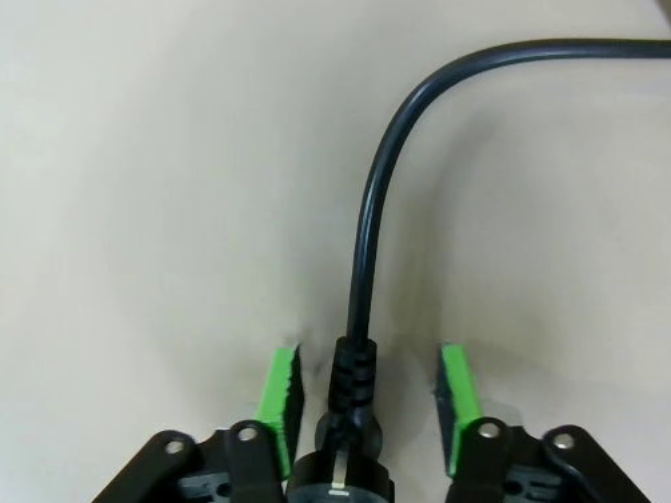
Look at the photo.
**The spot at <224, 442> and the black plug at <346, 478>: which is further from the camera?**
black plug at <346, 478>

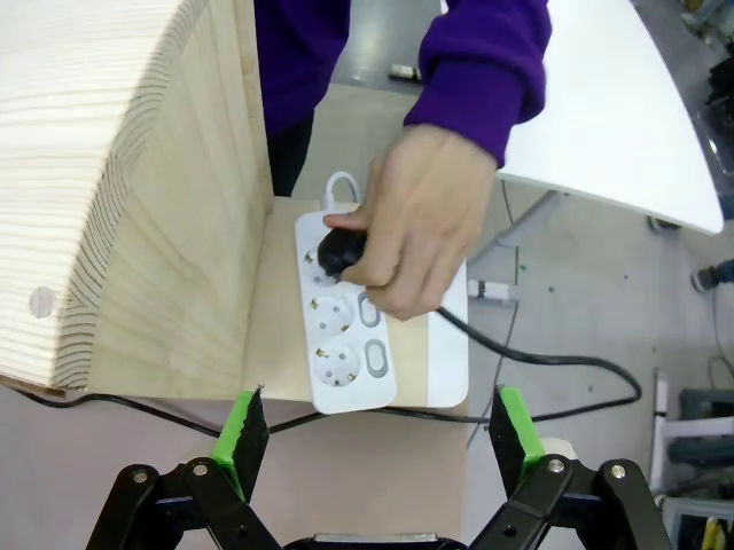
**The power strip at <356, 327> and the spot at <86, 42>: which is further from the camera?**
power strip at <356, 327>

